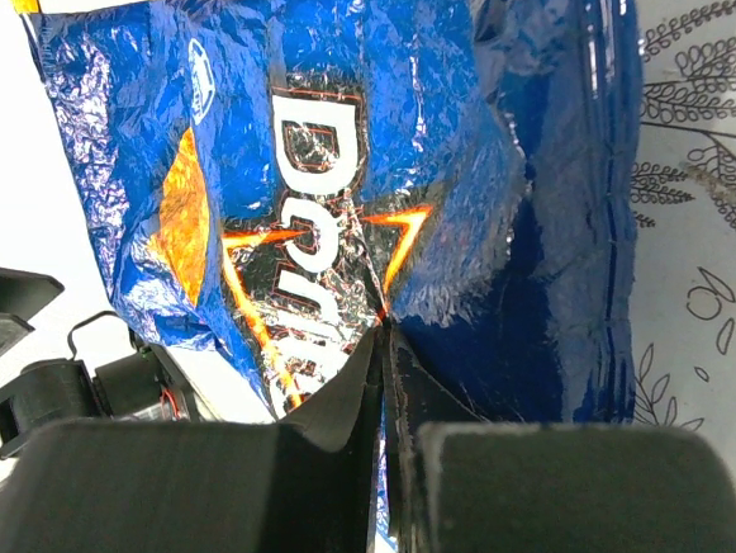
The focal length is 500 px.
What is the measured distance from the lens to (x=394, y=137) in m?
0.122

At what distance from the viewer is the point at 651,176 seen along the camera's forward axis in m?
0.086

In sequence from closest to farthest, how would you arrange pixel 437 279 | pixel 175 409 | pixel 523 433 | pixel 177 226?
pixel 523 433 < pixel 437 279 < pixel 177 226 < pixel 175 409

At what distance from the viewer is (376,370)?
107 millimetres

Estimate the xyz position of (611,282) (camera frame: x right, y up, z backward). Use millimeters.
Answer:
(48, -1, -95)

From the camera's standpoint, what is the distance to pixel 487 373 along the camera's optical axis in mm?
111

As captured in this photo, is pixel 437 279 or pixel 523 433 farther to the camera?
pixel 437 279

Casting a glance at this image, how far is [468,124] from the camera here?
10.3cm

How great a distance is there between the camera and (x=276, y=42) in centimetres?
14.1

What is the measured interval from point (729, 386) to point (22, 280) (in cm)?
35.5

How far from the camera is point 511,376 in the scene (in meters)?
0.107

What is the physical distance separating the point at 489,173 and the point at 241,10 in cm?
10.2

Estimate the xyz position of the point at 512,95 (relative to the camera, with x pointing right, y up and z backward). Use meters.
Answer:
(0.026, 0.033, -0.089)

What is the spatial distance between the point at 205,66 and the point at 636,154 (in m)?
0.146

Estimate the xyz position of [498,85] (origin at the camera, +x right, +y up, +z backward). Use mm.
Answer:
(24, 36, -91)

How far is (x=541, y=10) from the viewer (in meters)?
0.083

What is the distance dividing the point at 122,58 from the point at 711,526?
264 mm

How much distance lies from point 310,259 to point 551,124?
0.090m

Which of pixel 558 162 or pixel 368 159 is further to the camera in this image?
pixel 368 159

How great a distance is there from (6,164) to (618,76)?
79.7cm

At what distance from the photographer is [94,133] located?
257 mm

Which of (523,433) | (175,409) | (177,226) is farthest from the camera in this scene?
(175,409)
